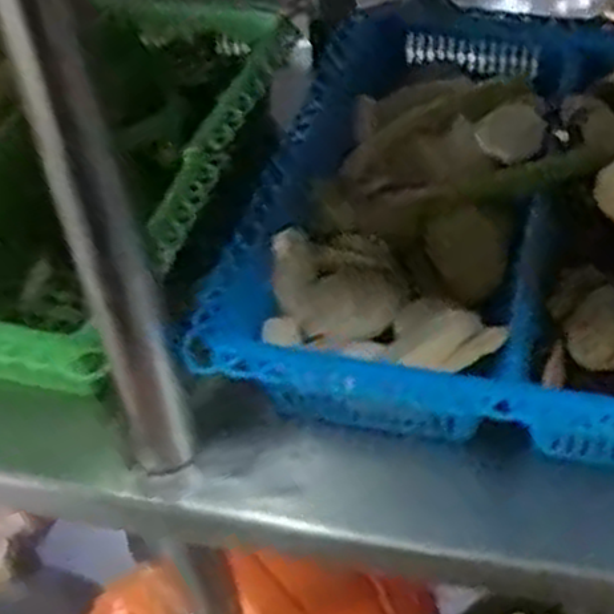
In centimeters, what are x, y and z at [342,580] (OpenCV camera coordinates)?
(1.8, 13.8, 50.9)

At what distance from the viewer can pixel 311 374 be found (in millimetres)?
355

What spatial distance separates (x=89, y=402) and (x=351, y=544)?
13.0 cm

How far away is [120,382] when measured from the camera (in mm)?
380

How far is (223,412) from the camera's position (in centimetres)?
39.8

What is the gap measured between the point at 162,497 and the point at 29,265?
13.9 centimetres

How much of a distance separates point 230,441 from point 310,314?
5.9 centimetres

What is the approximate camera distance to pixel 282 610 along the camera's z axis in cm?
52.6

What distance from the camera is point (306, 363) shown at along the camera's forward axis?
1.160 ft

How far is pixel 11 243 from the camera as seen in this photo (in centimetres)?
46.8

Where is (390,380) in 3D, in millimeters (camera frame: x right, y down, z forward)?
(29, 26, 355)

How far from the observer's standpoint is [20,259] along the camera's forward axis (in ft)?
1.54

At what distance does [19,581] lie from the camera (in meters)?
0.82

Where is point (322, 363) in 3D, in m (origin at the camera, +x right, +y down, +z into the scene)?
(0.005, 0.020, 0.354)

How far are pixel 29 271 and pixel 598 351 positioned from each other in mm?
253

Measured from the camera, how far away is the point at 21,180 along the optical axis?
447mm

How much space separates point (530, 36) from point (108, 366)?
0.895 ft

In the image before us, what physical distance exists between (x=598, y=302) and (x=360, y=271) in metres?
0.10
